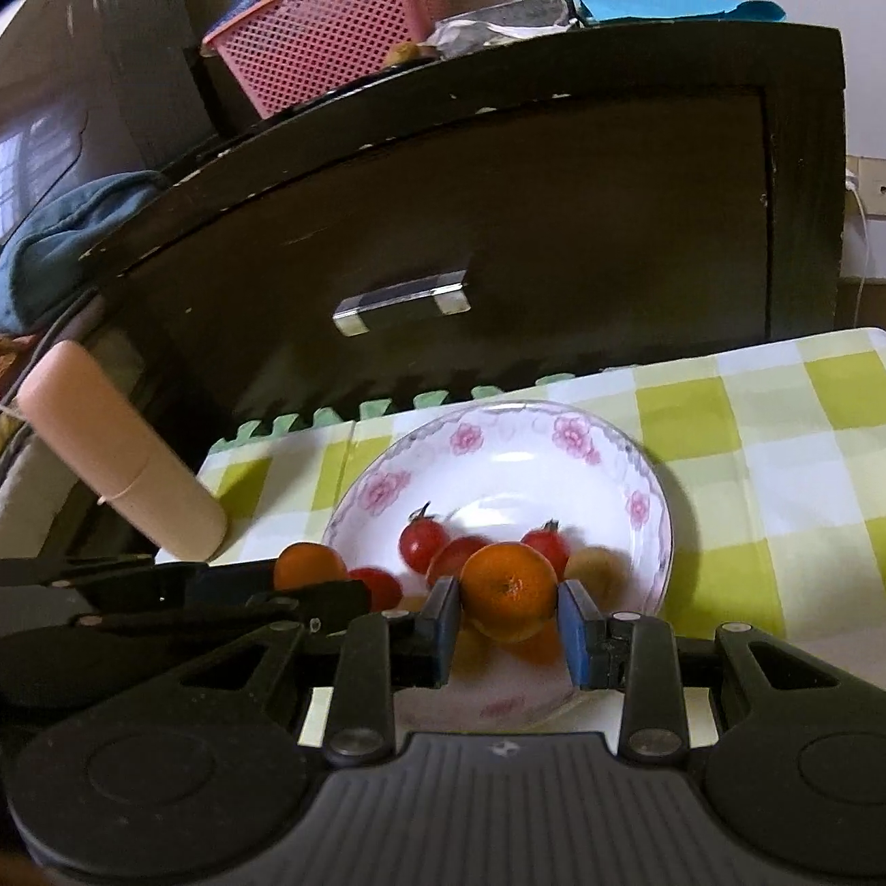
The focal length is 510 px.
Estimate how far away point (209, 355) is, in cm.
36.0
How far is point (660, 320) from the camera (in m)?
0.293
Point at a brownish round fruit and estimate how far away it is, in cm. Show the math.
Pixel: (600, 570)
Edges: (575, 552), (622, 591)
Apparent span = sqrt((622 - 575)^2 + (591 - 552)^2) = 61 px
Actual span: about 2.7 cm
Depth = focal length * actual span / apparent span = 510 * 2.7 / 61 = 22.6 cm
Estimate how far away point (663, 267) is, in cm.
26.4
